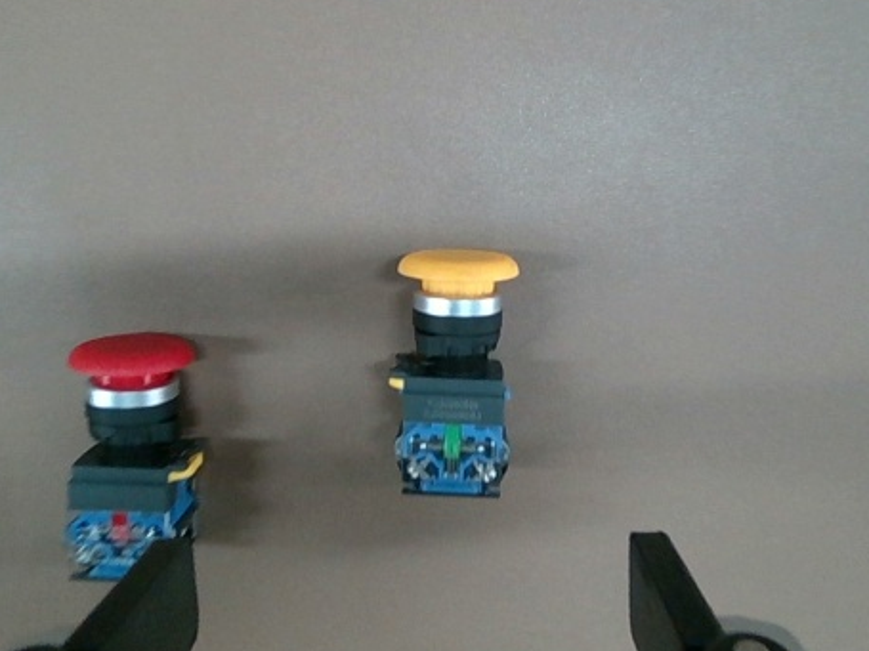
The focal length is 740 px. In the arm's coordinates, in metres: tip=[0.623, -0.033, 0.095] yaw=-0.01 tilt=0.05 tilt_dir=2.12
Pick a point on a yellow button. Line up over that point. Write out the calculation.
Yellow button: at (457, 378)
Where the gripper would land: (430, 446)
Offset right in the image ≈ 0.009 m
Offset up in the image ≈ 0.022 m
Image right, in the arm's axes = (cos(yaw), sin(yaw)) = (cos(-0.01), sin(-0.01)) = (1.000, -0.010)
Image up, in the arm's axes = (-sin(yaw), cos(yaw)) = (0.010, 1.000)
Move = offset right × image right + offset up × image up = 0.009 × (1.000, -0.010) + 0.022 × (0.010, 1.000) = (0.009, 0.022) m
Goal = tip + move = (0.623, -0.033) + (0.009, 0.022) = (0.632, -0.011) m
Length of the move = √(0.009² + 0.022²) = 0.024 m
Lined up already (within 0.02 m)? 0.024 ≥ 0.02, so no
